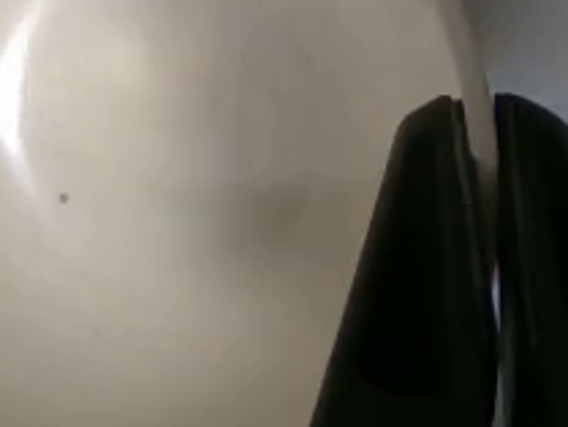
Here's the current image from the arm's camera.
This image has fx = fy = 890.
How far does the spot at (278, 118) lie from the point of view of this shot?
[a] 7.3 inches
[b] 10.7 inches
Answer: a
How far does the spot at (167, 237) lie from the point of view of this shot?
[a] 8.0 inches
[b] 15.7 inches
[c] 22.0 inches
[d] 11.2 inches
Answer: a
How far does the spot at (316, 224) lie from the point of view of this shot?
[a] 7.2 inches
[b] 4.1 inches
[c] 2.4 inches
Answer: a
